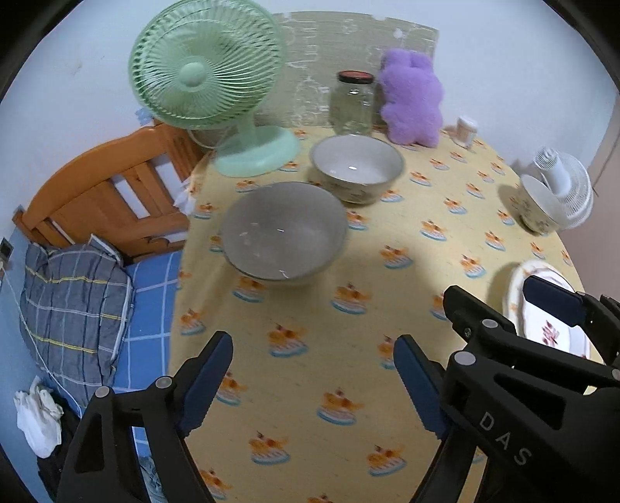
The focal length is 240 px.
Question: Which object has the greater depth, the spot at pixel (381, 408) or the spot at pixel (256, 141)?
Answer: The spot at pixel (256, 141) sits farther back.

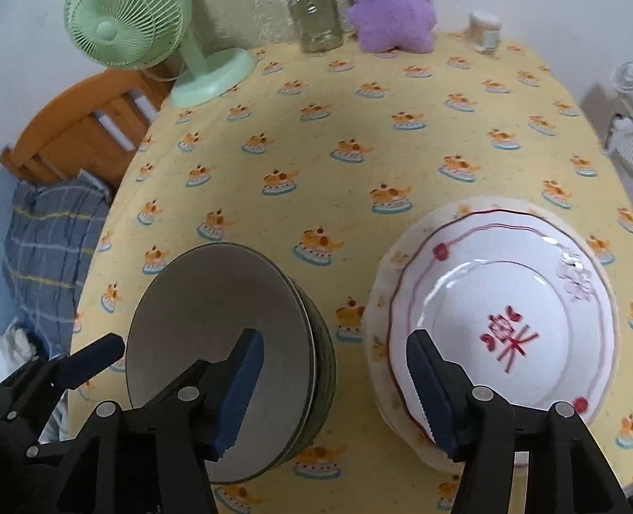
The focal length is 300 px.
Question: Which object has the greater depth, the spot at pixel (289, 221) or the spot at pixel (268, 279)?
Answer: The spot at pixel (289, 221) sits farther back.

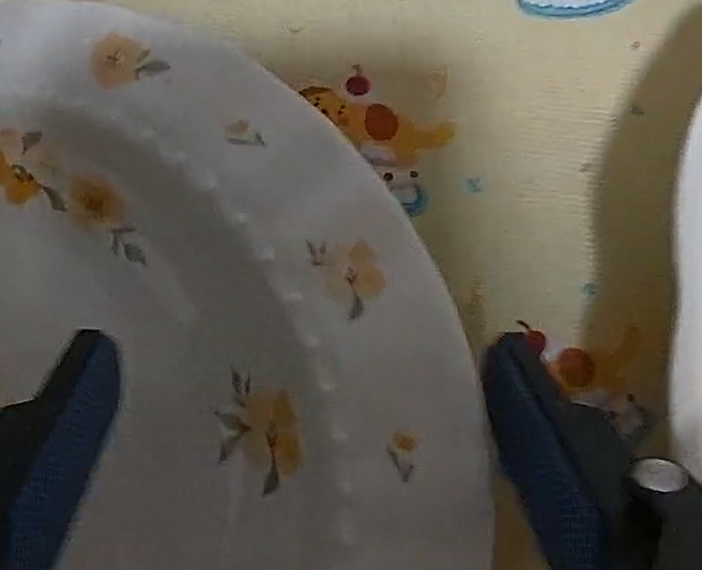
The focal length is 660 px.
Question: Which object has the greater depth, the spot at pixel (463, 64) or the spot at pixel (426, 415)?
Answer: The spot at pixel (463, 64) sits farther back.

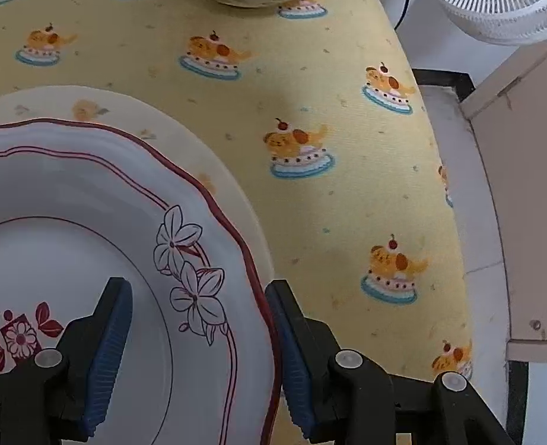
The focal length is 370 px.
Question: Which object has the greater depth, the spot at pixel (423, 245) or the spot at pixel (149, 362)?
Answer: The spot at pixel (423, 245) sits farther back.

